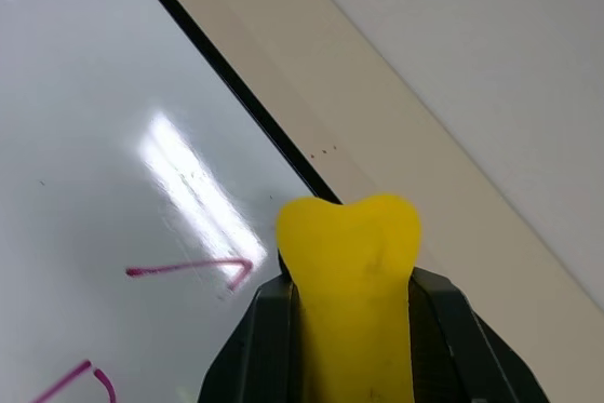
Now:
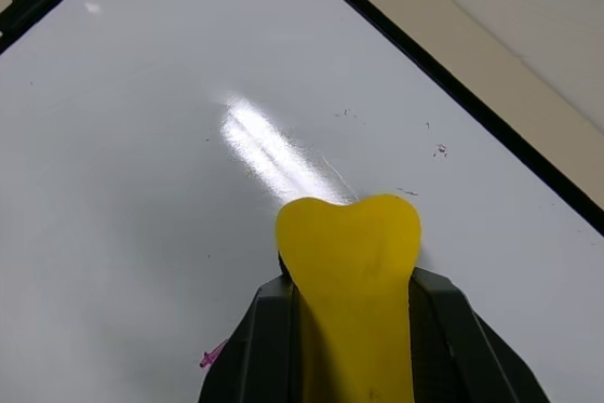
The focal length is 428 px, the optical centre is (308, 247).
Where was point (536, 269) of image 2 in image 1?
hidden
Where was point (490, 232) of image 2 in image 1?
hidden
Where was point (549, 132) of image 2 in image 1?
hidden
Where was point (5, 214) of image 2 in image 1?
out of view
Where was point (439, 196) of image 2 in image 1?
[265, 251]
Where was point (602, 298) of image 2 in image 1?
hidden
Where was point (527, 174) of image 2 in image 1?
hidden
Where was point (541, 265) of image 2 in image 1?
hidden
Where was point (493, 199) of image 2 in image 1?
hidden
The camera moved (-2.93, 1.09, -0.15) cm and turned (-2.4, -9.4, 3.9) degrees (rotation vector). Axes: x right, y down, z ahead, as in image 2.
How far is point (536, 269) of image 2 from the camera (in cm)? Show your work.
In image 1: hidden, so can't triangulate
Estimated depth ≈ 11.3 cm
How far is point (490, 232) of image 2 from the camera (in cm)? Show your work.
In image 1: hidden, so can't triangulate
Estimated depth ≈ 11.7 cm
